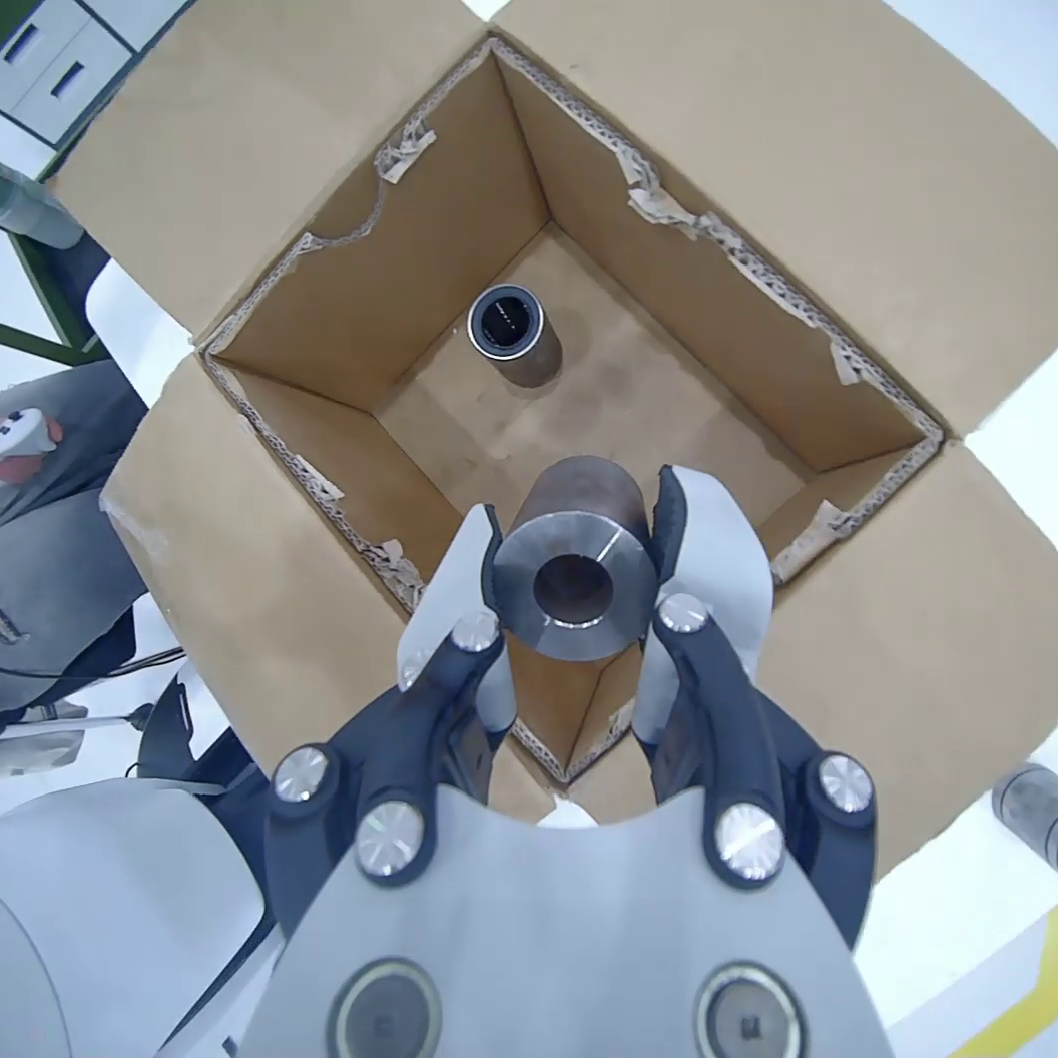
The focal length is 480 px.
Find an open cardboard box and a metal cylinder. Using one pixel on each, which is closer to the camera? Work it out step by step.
Open cardboard box: pixel (445, 250), depth: about 32.1 cm
Metal cylinder: pixel (577, 589), depth: about 10.4 cm
Comparison: 10.4 < 32.1
Closer: metal cylinder
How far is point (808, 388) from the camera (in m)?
0.254
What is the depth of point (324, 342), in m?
0.306
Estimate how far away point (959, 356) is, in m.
0.188
